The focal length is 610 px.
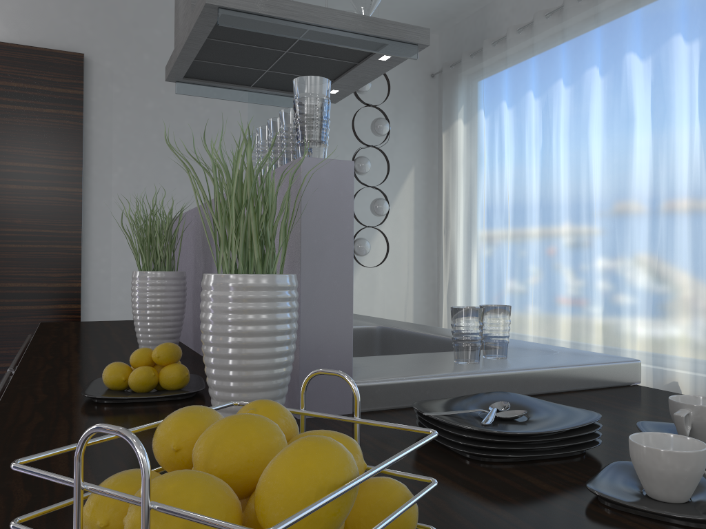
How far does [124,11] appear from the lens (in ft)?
13.5

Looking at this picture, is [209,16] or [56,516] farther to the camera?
[209,16]

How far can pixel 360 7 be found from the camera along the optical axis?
103 inches

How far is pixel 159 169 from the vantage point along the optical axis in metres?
4.21

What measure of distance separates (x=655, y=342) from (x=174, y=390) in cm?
341

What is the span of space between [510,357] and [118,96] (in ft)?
11.8

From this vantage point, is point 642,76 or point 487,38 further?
point 487,38

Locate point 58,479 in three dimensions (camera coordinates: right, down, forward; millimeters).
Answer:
(-157, 115, 326)

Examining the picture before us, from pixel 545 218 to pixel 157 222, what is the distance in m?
3.60

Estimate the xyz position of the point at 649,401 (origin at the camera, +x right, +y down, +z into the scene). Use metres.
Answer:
(0.58, 0.27, 1.20)

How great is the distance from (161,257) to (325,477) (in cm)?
147

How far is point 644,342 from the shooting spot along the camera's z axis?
3.82 metres

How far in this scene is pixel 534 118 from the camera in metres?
4.76

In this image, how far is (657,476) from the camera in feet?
2.13

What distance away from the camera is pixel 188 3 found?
2430mm

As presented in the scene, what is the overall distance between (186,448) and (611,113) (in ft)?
14.0

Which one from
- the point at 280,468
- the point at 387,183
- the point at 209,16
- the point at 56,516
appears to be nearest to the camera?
the point at 280,468

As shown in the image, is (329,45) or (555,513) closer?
(555,513)

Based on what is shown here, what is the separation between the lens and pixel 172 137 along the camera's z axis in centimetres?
425

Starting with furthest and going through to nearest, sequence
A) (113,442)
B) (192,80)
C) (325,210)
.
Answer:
(192,80), (325,210), (113,442)

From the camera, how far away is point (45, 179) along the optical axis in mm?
3860

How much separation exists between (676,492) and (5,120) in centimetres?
415

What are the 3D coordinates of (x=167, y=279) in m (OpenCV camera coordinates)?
(-0.51, 0.04, 1.66)
